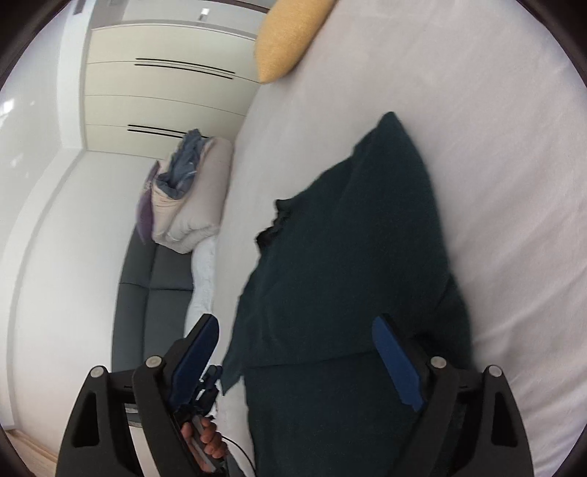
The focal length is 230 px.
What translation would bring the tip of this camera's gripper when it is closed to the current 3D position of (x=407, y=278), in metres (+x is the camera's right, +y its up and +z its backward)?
(0.071, 0.020, -0.002)

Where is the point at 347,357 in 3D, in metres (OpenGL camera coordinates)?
(0.045, -0.088, -0.173)

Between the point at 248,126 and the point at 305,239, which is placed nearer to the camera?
the point at 305,239

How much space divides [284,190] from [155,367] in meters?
0.345

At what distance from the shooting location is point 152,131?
186.0 cm

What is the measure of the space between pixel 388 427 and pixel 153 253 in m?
1.803

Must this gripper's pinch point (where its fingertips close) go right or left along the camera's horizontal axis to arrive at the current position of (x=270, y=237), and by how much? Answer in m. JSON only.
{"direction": "left", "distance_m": 0.042}

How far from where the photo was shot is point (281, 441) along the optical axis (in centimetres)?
24.2

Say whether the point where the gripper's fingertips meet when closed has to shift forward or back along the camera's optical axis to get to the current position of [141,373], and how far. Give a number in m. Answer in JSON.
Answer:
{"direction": "back", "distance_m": 0.070}

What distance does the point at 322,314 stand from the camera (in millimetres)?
214

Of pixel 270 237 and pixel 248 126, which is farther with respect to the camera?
pixel 248 126

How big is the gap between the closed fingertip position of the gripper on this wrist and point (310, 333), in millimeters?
109

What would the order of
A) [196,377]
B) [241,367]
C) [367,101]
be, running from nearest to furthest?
[196,377], [367,101], [241,367]

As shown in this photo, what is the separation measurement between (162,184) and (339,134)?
1.100 m

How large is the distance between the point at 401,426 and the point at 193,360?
0.137 metres

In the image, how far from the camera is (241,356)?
457 mm

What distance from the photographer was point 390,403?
0.120m

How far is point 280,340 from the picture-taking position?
0.946 ft

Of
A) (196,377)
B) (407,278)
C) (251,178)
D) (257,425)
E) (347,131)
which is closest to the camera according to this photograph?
(196,377)

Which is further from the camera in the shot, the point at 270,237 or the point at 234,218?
the point at 234,218

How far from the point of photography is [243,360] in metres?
0.434

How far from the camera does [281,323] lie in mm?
292

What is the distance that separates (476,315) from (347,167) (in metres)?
0.174

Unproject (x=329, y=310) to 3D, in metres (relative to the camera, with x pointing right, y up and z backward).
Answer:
(0.032, -0.054, -0.204)

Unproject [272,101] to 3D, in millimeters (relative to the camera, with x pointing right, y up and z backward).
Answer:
(-72, 497, -614)

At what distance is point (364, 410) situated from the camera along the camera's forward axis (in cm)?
14.0

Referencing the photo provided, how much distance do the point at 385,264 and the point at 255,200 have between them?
1.474 ft
